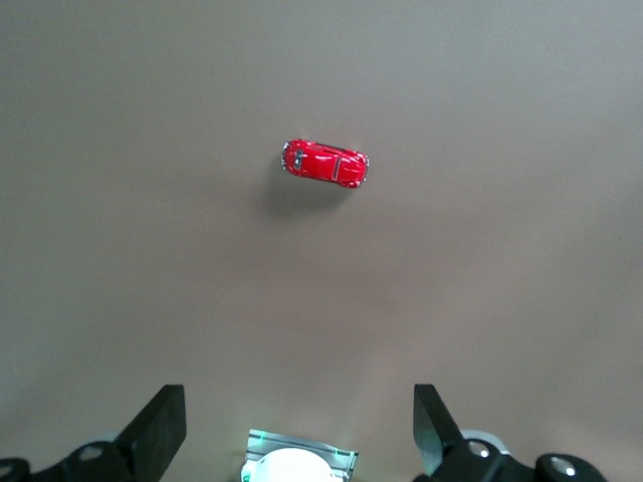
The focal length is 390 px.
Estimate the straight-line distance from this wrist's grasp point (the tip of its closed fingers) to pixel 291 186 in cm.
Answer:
40.4

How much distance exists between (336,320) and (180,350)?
259mm

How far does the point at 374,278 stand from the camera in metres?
0.58

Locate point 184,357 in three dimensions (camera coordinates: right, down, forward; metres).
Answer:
(-0.229, 0.184, 0.633)

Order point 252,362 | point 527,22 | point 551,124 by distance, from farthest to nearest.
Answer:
point 252,362 > point 551,124 > point 527,22

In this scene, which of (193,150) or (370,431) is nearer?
(193,150)

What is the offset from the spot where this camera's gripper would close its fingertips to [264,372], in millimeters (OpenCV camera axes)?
(-88, 145, 471)

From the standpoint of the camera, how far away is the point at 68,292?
605mm

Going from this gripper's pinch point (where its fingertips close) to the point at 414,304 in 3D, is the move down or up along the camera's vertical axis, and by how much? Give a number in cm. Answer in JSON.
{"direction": "down", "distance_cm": 2.7}

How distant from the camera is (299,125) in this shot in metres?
0.51

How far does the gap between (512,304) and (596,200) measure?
0.18m

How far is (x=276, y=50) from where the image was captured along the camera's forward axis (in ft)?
1.60

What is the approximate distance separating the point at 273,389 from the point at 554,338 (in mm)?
451

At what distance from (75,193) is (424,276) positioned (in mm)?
519

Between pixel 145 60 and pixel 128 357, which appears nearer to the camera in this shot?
pixel 145 60

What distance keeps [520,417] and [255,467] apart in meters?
0.46

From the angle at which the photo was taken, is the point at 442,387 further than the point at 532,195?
Yes

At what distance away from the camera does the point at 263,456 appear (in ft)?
2.27

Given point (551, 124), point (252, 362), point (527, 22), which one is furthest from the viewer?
point (252, 362)

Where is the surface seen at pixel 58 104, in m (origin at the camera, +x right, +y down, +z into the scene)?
(-0.358, -0.189, 0.519)

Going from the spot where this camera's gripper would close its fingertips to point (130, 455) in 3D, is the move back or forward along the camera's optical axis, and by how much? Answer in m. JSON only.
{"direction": "back", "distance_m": 0.052}

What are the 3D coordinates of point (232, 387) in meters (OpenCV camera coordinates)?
(-0.154, 0.237, 0.648)

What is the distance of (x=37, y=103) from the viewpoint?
519mm

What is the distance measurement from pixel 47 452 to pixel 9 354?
0.687 ft

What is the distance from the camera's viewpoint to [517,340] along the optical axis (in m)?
0.60

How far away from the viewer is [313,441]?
26.70 inches

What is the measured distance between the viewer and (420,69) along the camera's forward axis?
1.601ft
